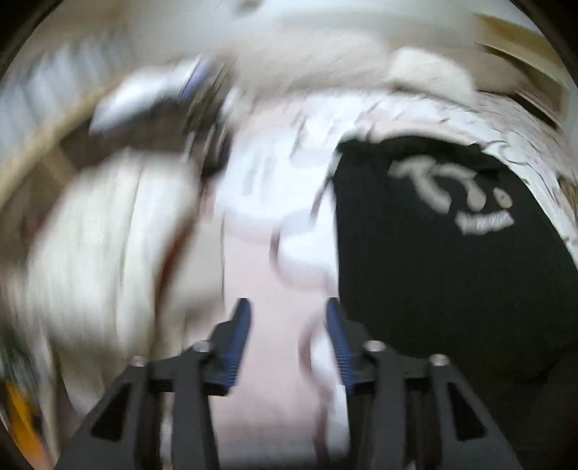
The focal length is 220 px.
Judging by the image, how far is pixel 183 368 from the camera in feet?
0.205

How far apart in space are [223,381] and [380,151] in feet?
1.466

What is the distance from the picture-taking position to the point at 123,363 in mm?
136

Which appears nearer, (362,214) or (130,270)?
(130,270)

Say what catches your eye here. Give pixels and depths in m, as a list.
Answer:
- black shirt (452, 253): 0.238 m
- bed (253, 282): 0.274 m

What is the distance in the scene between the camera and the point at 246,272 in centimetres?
28.6

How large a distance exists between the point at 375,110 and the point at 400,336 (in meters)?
0.642

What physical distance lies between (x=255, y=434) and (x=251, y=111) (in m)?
0.891

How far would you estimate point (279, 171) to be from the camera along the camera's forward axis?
43.3cm

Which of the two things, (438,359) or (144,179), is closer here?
(438,359)

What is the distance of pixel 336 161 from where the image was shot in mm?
414

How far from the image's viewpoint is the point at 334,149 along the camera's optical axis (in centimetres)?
44.8

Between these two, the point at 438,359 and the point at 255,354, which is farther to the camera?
the point at 255,354

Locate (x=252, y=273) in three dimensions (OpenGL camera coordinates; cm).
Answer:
(-4.4, -3.4, -28.3)

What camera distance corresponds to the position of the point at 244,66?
2.181 feet

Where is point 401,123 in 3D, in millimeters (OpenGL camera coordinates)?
(314, 338, -483)

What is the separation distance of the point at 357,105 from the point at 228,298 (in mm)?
694

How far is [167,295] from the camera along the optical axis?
8.95 inches
